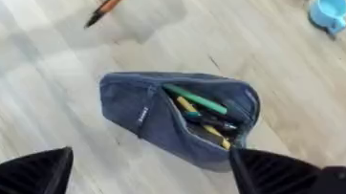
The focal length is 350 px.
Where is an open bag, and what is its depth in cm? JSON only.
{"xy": [162, 121], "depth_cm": 49.1}
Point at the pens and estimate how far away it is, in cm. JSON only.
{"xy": [202, 117], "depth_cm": 50.3}
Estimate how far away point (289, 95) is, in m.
0.582
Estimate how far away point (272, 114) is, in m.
0.568
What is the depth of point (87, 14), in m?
0.590
